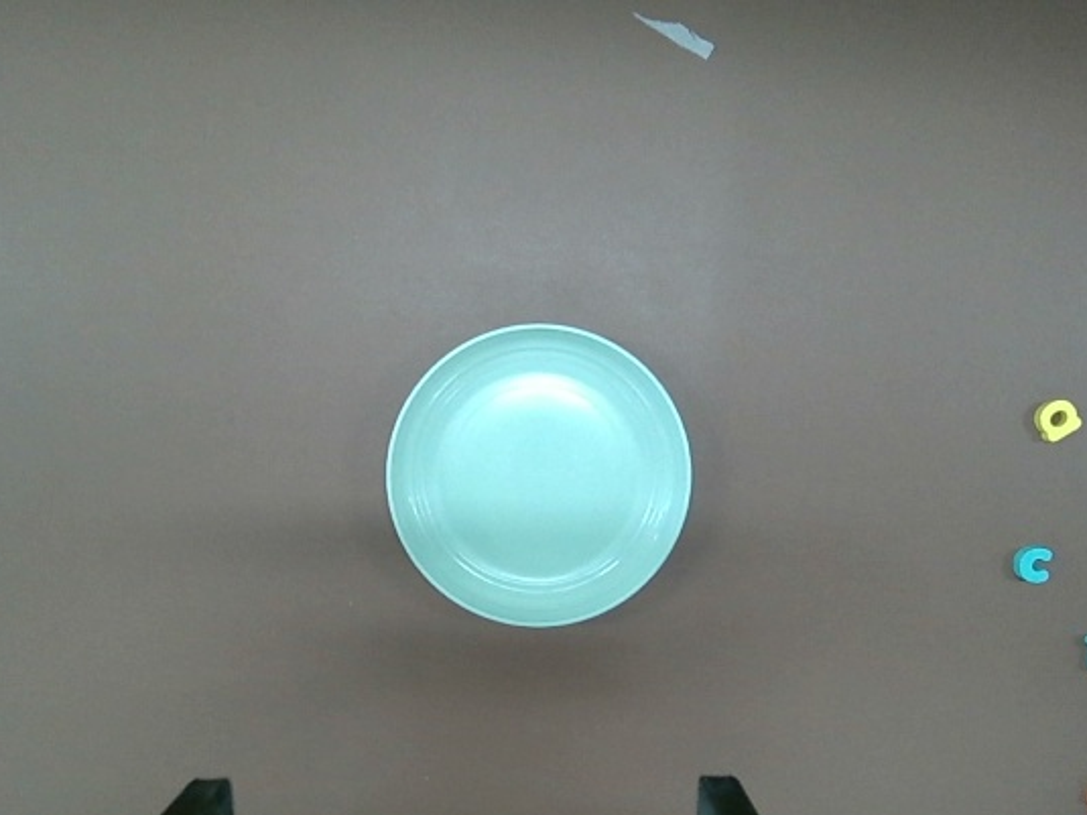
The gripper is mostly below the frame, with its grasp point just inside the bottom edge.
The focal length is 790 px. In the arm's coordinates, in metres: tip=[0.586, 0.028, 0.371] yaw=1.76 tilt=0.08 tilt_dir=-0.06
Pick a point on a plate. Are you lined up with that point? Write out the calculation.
Plate: pixel (539, 452)
Where the gripper would land: (512, 494)
Offset right in the image ≈ 0.019 m
Offset up in the image ≈ 0.028 m
Image right, in the arm's axes = (cos(yaw), sin(yaw)) = (cos(1.76), sin(1.76)) = (-0.188, 0.982)
Image up, in the arm's axes = (-sin(yaw), cos(yaw)) = (-0.982, -0.188)
Move = offset right * image right + offset up * image up = 0.019 * (-0.188, 0.982) + 0.028 * (-0.982, -0.188) = (-0.031, 0.013) m
Target = tip + move = (0.586, 0.028) + (-0.031, 0.013) = (0.555, 0.041) m
Length of the move = sqrt((-0.031)^2 + 0.013^2) = 0.034 m
Lined up (within 0.02 m)? 0.034 >= 0.02, so no
